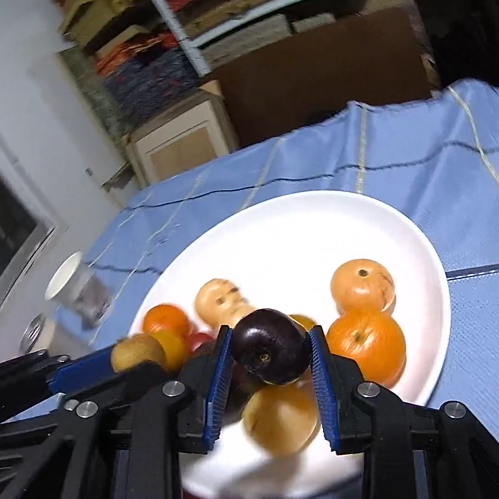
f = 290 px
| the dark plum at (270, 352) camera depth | 10.6 centimeters |
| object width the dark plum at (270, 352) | 3.2 centimeters |
